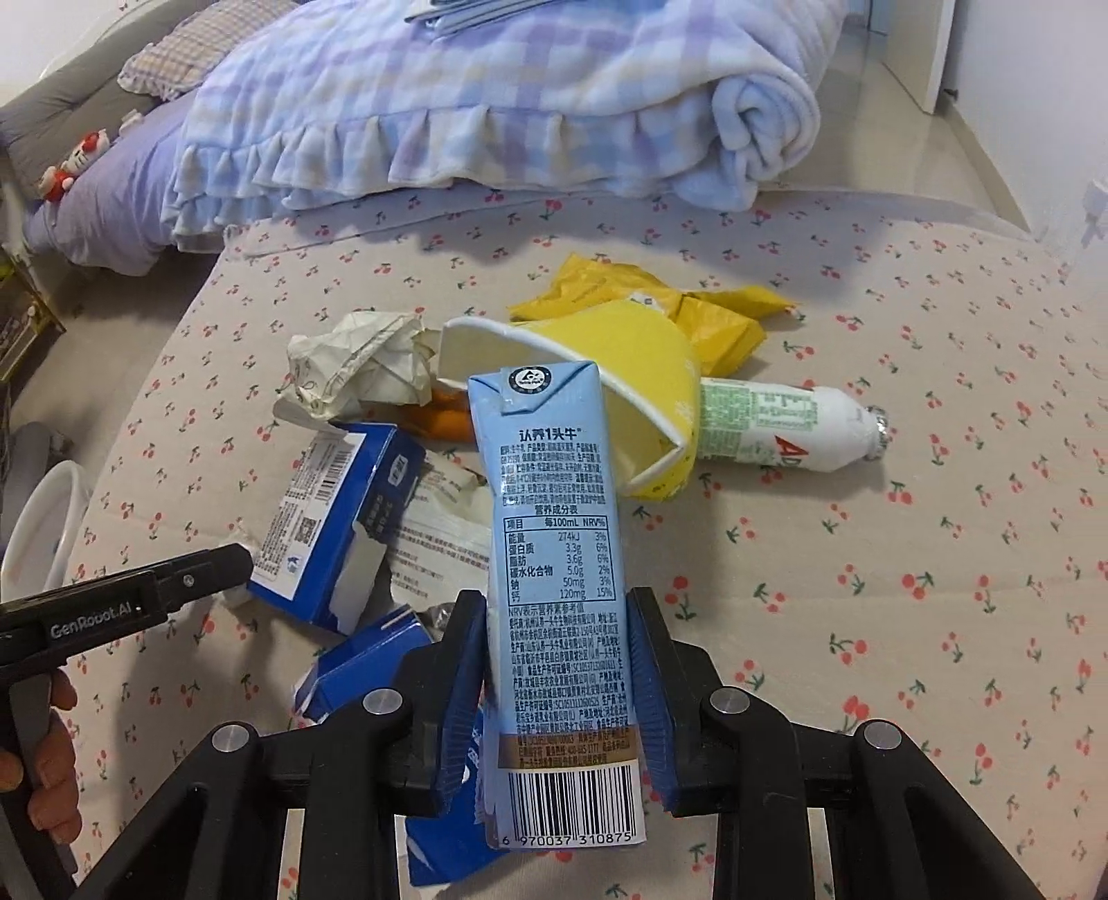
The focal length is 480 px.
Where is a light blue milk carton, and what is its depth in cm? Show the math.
Pixel: (554, 525)
Edges: (488, 611), (625, 601)
Size in the image = √((625 - 488)² + (611 - 601)²) = 137 px
Actual size ≈ 3.1 cm
Distance = focal length · actual size / size in the image = 480 · 3.1 / 137 = 10.9 cm
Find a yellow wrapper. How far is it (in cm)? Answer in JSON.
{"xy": [664, 297], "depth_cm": 22.1}
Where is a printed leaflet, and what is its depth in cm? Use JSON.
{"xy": [443, 546], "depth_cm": 18.0}
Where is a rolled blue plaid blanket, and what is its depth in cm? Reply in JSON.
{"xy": [525, 91], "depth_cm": 21.1}
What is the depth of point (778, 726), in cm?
6.4
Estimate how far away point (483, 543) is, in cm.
17.8
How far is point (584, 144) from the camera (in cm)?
22.9
